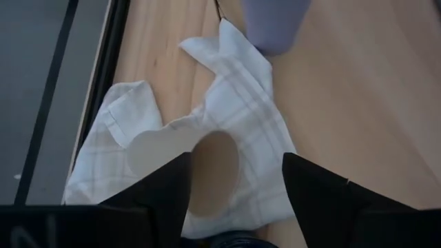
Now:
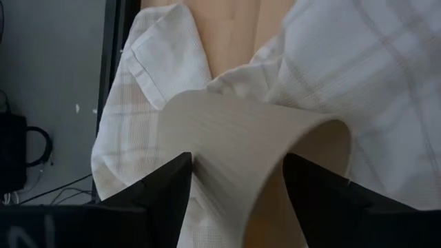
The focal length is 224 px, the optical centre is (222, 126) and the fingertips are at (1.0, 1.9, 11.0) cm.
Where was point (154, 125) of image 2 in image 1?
[120, 160]
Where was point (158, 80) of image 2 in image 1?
[125, 129]
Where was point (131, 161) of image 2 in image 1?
[103, 185]
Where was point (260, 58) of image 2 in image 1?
[194, 113]
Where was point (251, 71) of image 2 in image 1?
[189, 119]
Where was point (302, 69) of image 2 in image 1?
[213, 117]
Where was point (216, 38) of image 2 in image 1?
[167, 103]
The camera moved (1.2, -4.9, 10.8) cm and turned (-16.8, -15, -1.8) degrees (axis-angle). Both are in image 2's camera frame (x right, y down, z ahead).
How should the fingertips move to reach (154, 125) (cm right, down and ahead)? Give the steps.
In image 1: (120, 160)
Lens distortion: small
With the camera's turn undone = (120, 160) rotated by (16.8, 15, 1.8) degrees = (185, 91)
Shift in y = 91 - 125 = -34 px
Pixels from centre = 91 - 126 = -35 px
Depth = (focal length · move down - pixels from centre · move ahead) / shift = (224 · (-4.9) - (-35) · 10.8) / (-34) = (-1097.6 - (-378)) / (-34) = -719.6 / (-34) = 21.2 cm
Right of the camera = (x - centre x) · depth / focal length = (154 - 222) · 21.2 / 224 = -6.4 cm
Down from the camera = (y - centre y) · depth / focal length = (125 - 126) · 21.2 / 224 = -0.1 cm
Offset = (right, down, depth) - fingertips = (-6.4, -0.1, 21.2) - (1.0, 1.9, 11.0) = (-7.4, -2.0, 10.2) cm
Would closing now pinch that exact spot? no
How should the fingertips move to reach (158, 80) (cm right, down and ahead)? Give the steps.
In image 1: (125, 129)
Lens distortion: small
With the camera's turn undone = (125, 129) rotated by (16.8, 15, 1.8) degrees = (188, 61)
Shift in x = 188 - 158 = 30 px
Pixels from centre = 188 - 222 = -34 px
Depth = (focal length · move right - pixels from centre · move ahead) / shift = (224 · 1.2 - (-34) · 10.8) / 30 = (268.8 - (-367.2)) / 30 = 636 / 30 = 21.2 cm
Right of the camera = (x - centre x) · depth / focal length = (158 - 222) · 21.2 / 224 = -6.1 cm
Down from the camera = (y - centre y) · depth / focal length = (80 - 126) · 21.2 / 224 = -4.4 cm
Offset = (right, down, depth) - fingertips = (-6.1, -4.4, 21.2) - (1.0, 1.9, 11.0) = (-7.1, -6.3, 10.2) cm
Would closing now pinch that exact spot? no
